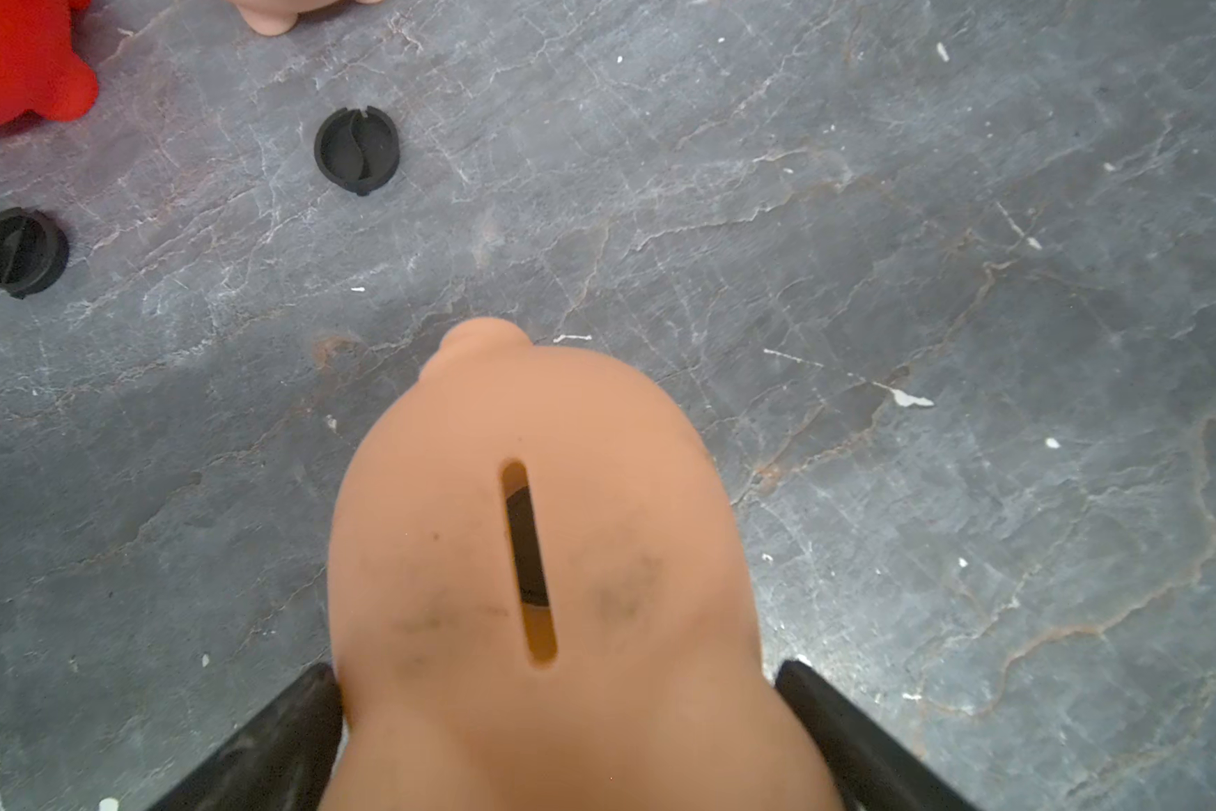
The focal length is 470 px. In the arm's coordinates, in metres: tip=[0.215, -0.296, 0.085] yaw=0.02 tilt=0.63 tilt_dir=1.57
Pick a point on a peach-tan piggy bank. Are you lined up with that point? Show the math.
Peach-tan piggy bank: pixel (542, 565)
Spot straight below the gripper: (555, 673)
Error right in the picture ≈ -0.003 m
Error up in the picture ≈ 0.022 m
Picture right, in the arm's axes = (cos(yaw), sin(yaw)) = (cos(0.02), sin(0.02)) = (1.000, 0.020)
Picture up, in the arm's axes = (-sin(yaw), cos(yaw)) = (-0.020, 1.000)
Move = error right * picture right + error up * picture up = -0.003 * (1.000, 0.020) + 0.022 * (-0.020, 1.000) = (-0.003, 0.022) m
Target = tip + move = (0.215, -0.296) + (-0.003, 0.022) = (0.212, -0.274) m
Length of the move = sqrt((-0.003)^2 + 0.022^2) = 0.022 m
Lined up (within 0.02 m)? 0.022 >= 0.02, so no
